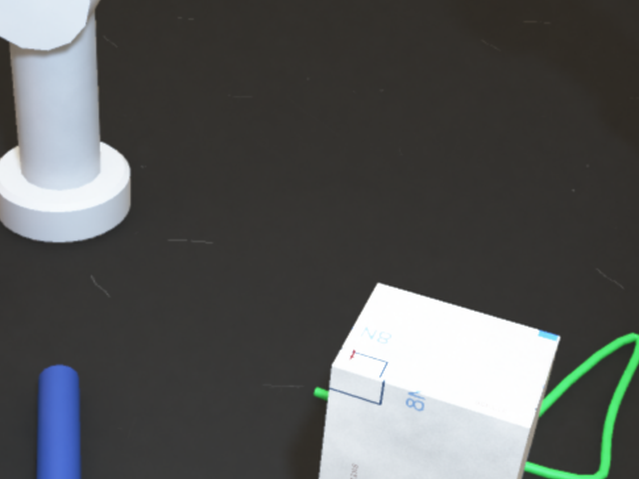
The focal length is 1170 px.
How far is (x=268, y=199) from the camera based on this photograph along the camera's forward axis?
3.019 ft

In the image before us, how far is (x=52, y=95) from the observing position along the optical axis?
2.625 ft

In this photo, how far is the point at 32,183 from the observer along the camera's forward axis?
850mm

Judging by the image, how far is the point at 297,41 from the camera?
3.747 feet

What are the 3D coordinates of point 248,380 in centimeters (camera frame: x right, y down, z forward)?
(-4.6, 9.1, 75.2)

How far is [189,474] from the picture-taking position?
2.246ft

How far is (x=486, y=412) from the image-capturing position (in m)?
0.52

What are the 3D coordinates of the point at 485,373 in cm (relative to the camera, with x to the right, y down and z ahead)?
(7.6, 6.1, 53.6)

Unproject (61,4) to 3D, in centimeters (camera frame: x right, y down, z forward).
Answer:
(-16.5, -15.0, 74.5)

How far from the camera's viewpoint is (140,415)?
72.0cm

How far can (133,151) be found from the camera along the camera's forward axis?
96.0 centimetres

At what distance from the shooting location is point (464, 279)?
85.7 centimetres
